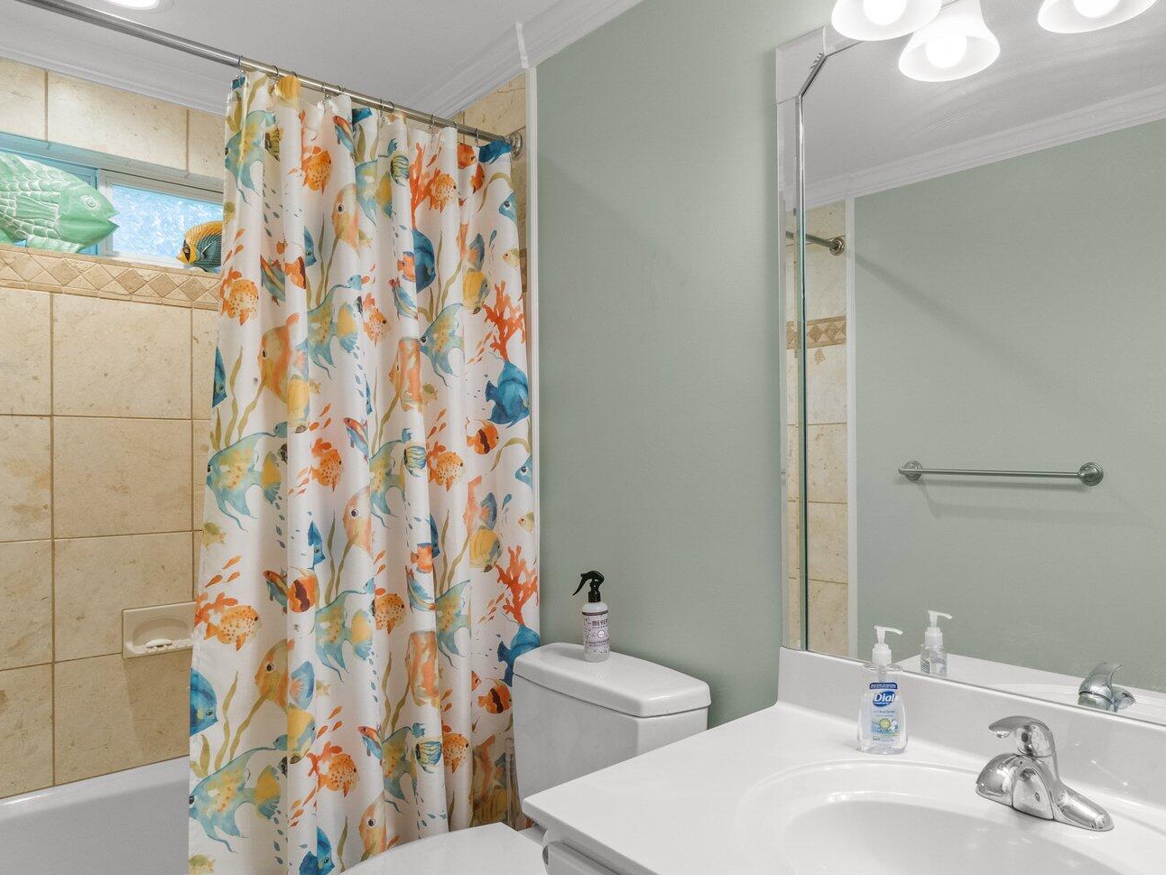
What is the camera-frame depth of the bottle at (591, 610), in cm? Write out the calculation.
Edges: (589, 570), (600, 662)
Actual span across the view: about 20.5 cm
Span in pixels = sqrt((600 - 589)^2 + (662 - 570)^2) = 93 px
Focal length: about 770 px
Depth = focal length * actual span / span in pixels = 770 * 20.5 / 93 = 169.7 cm
